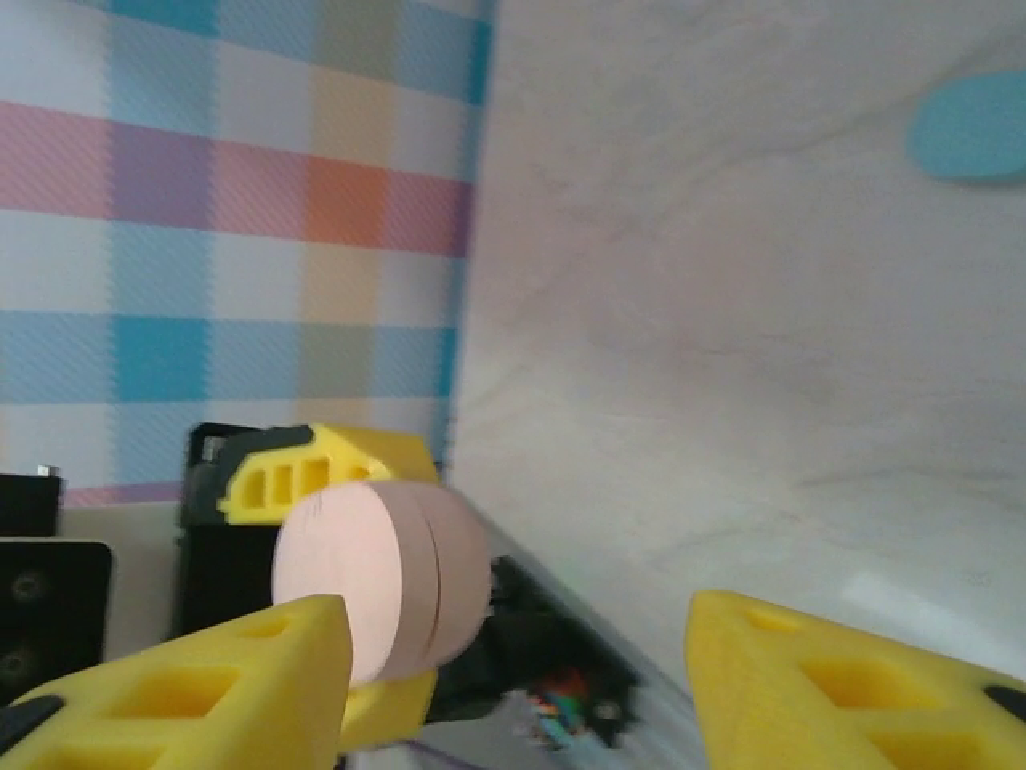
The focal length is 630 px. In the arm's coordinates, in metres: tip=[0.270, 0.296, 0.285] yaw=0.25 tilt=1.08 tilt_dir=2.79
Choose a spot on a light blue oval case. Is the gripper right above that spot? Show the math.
Light blue oval case: pixel (967, 135)
Spot straight below the gripper: right of the image
Error right in the image ≈ -0.028 m
Error up in the image ≈ 0.149 m
Image right, in the arm's axes = (cos(yaw), sin(yaw)) = (cos(0.25), sin(0.25)) = (0.969, 0.247)
Image up, in the arm's axes = (-sin(yaw), cos(yaw)) = (-0.247, 0.969)
Move = error right × image right + error up × image up = -0.028 × (0.969, 0.247) + 0.149 × (-0.247, 0.969) = (-0.064, 0.137) m
New position = tip + move = (0.270, 0.296) + (-0.064, 0.137) = (0.206, 0.433) m
Distance to move = √((-0.064)² + 0.137²) = 0.151 m
Lined up (within 0.02 m)? 0.151 ≥ 0.02, so no
